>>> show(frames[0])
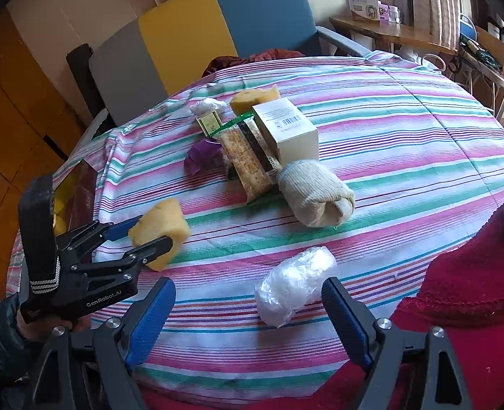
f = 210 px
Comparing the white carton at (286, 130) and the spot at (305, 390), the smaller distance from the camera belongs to the spot at (305, 390).
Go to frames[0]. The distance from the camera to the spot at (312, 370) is 5.1 inches.
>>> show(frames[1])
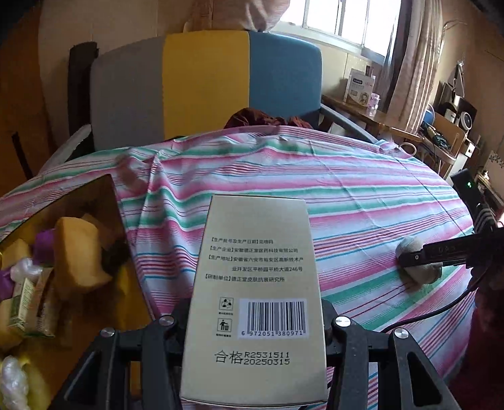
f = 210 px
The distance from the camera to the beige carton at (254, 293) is 3.1 inches.
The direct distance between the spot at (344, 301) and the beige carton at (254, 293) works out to 6.2 inches.
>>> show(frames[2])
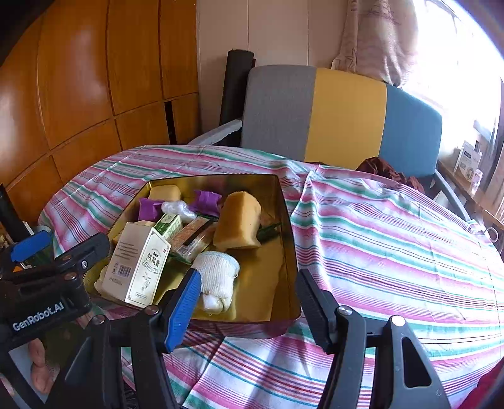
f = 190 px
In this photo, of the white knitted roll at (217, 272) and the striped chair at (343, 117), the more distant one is the striped chair.
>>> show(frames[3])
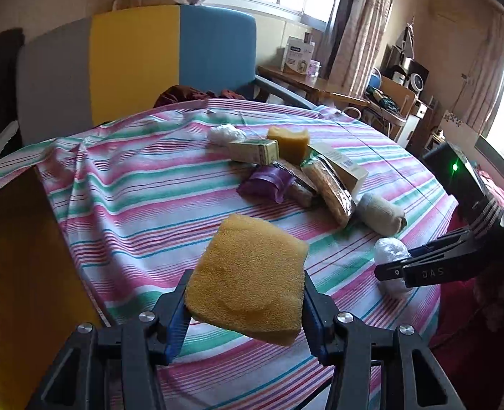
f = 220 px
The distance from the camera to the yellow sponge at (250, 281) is 4.0 inches.
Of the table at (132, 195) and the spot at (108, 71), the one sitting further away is the spot at (108, 71).
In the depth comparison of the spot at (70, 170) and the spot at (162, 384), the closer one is the spot at (162, 384).
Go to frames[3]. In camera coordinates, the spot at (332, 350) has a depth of 2.4 inches.
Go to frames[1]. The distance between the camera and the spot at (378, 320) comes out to 6.5 inches.
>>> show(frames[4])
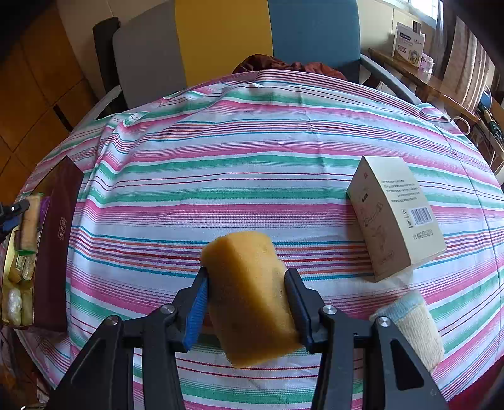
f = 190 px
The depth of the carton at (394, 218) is 4.2 inches.
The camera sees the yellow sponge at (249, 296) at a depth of 3.5 inches.
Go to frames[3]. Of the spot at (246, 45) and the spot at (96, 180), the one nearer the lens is the spot at (96, 180).
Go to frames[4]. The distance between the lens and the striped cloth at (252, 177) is 7.7 inches.
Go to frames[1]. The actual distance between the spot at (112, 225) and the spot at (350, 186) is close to 16.0 inches.
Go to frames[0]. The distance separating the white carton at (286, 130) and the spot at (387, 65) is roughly 17.7 inches.
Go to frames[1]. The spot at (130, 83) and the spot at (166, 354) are 39.0 inches apart.
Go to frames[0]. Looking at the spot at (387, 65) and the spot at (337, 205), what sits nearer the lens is the spot at (337, 205).
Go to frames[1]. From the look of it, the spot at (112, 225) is 9.2 inches from the camera.
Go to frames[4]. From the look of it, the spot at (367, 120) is 9.1 inches from the camera.
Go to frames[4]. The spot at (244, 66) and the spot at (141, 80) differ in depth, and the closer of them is the spot at (244, 66).
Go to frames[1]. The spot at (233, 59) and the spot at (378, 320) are 38.3 inches apart.
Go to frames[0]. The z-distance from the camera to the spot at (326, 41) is 30.5 inches.
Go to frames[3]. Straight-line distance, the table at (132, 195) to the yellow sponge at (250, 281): 8.2 inches.
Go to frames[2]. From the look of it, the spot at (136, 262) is 7.4 inches from the camera.
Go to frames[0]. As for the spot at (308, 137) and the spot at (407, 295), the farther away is the spot at (308, 137).
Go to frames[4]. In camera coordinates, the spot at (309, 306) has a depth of 3.1 inches.
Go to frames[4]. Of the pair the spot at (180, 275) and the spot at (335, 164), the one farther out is the spot at (335, 164).
